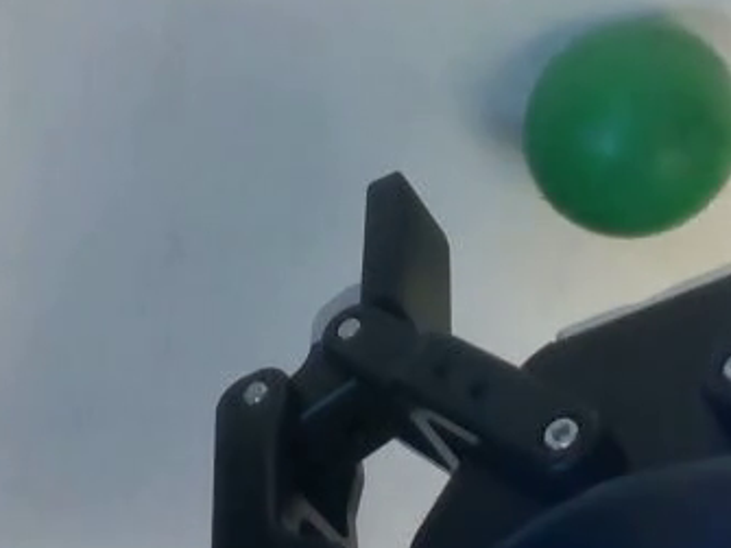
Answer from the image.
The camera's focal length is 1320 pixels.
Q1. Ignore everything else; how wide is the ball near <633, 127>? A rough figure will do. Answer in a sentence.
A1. To grasp the ball near <633, 127>, the gripper must open about 4 centimeters.

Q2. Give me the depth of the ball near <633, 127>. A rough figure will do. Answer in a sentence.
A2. In this image, the depth of the ball near <633, 127> is roughly 25 centimeters.

